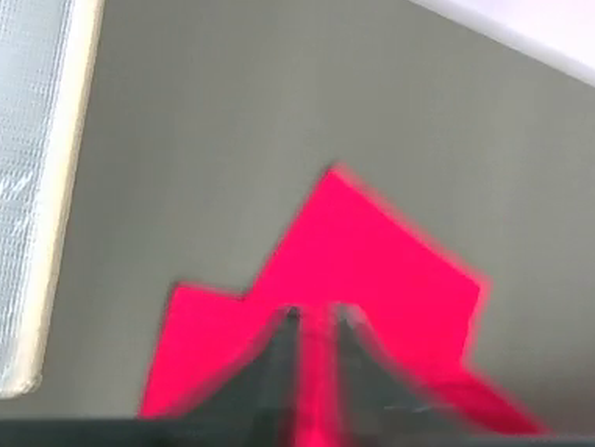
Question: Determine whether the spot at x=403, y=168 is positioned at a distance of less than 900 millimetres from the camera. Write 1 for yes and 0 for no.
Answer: 1

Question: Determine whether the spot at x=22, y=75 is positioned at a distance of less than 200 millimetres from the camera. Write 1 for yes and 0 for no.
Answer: 0

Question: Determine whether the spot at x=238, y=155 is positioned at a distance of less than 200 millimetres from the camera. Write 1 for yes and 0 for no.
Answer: 0

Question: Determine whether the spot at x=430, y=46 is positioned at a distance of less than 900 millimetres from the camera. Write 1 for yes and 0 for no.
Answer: 1

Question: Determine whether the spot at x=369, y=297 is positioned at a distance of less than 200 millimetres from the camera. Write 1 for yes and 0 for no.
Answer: 0

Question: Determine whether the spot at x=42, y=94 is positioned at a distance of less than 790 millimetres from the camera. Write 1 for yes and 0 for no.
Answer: 1

